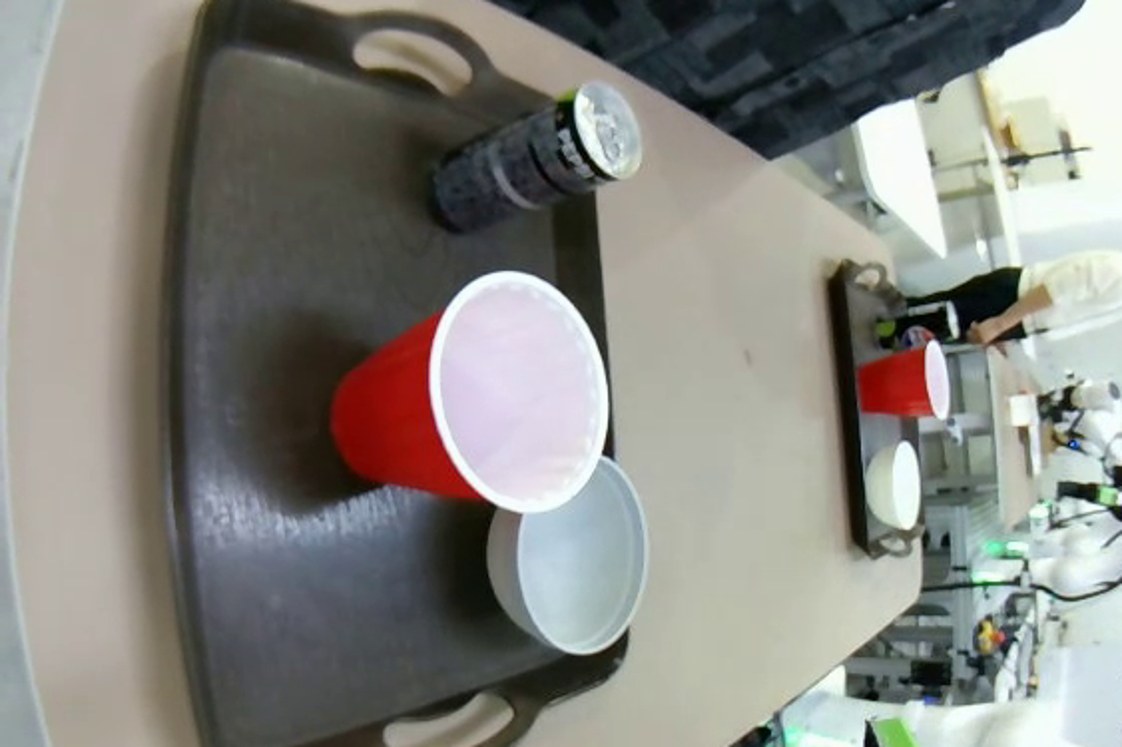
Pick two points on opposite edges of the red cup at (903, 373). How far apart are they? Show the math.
Actual span ~ 8.3 cm
Opposite edges: (903, 351), (903, 415)
Span in the image = 415 - 351 = 64 px
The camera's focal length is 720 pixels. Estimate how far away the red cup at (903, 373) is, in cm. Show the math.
Depth = focal length * actual span / span in the image = 720 * 8.3 / 64 = 93.4 cm
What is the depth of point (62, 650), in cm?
23.0
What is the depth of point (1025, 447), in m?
2.44
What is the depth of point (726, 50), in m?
0.59
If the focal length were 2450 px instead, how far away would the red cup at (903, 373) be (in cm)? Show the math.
Depth = focal length * actual span / span in the image = 2450 * 8.3 / 64 = 317.7 cm
